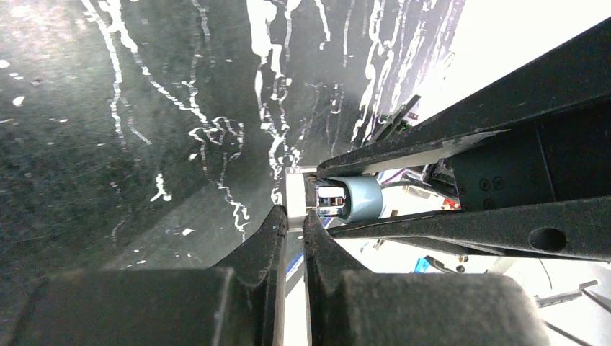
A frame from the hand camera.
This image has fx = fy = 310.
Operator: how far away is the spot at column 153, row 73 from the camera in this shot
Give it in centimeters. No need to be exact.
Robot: Looks like 11 cm.
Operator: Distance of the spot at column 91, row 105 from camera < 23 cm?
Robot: Yep
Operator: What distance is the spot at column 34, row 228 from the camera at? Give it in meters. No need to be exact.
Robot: Its depth is about 0.09 m.
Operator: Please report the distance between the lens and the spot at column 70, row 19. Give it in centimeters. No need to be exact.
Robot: Estimated at 8 cm.
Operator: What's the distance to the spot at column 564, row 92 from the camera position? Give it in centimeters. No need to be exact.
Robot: Depth: 10 cm.
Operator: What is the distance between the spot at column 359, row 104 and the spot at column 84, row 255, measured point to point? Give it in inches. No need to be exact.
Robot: It's about 10 in.
